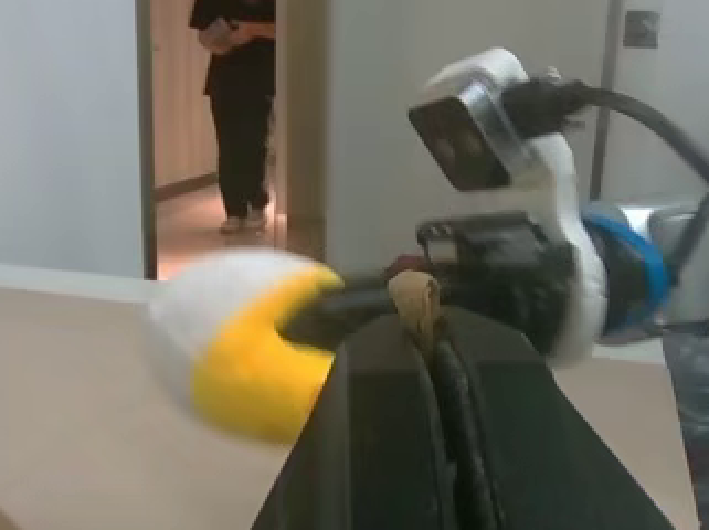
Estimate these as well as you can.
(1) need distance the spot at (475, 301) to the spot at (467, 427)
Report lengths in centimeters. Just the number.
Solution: 21.3
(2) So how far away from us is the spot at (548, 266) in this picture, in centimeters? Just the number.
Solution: 28.7
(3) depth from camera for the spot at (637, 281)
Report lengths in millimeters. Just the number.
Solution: 317
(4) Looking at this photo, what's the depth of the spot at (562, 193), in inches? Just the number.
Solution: 11.8
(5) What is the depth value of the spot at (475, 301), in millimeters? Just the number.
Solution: 280
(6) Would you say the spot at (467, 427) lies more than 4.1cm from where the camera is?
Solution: Yes.
